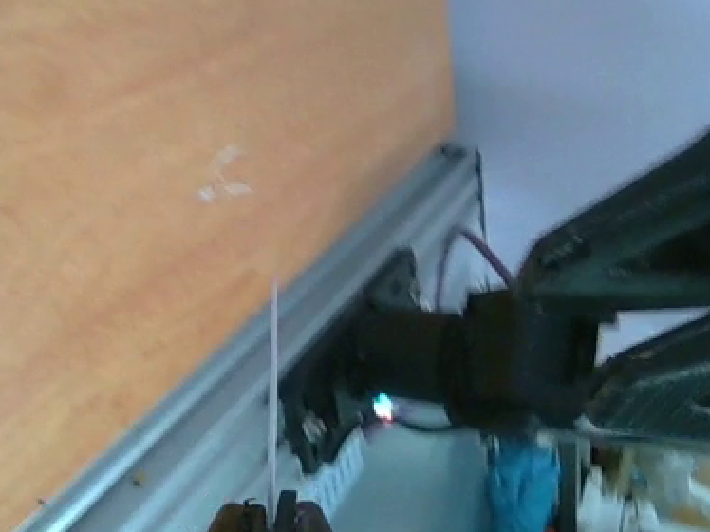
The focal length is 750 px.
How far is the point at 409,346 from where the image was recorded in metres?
0.468

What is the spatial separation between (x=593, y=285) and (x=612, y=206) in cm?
1.8

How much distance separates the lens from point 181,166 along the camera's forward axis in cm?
32.8

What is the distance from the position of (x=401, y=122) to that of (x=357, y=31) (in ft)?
0.325

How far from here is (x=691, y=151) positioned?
0.133m

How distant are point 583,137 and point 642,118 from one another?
0.051 meters

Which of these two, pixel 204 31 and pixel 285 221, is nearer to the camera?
pixel 204 31

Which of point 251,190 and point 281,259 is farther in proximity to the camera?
point 281,259

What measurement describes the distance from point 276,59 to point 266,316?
0.456 feet

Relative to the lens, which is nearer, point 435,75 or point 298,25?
point 298,25

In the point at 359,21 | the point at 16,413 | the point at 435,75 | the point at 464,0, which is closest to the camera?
the point at 16,413

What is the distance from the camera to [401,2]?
1.825ft

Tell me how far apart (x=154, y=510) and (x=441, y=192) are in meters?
0.411

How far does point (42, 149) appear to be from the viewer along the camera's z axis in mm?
254

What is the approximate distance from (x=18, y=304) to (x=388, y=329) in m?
0.271

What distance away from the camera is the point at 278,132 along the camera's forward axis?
15.95 inches

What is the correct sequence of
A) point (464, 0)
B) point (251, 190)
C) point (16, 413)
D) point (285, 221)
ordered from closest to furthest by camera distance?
point (16, 413), point (251, 190), point (285, 221), point (464, 0)

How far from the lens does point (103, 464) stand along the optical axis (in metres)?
0.295

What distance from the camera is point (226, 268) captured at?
0.368m

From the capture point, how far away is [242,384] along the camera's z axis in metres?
0.392

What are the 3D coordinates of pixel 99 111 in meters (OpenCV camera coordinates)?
(-0.099, -0.060, 0.279)

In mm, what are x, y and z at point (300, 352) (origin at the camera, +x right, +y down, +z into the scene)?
(-32, 51, 435)

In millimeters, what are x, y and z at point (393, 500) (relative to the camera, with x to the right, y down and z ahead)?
(30, 187, 596)
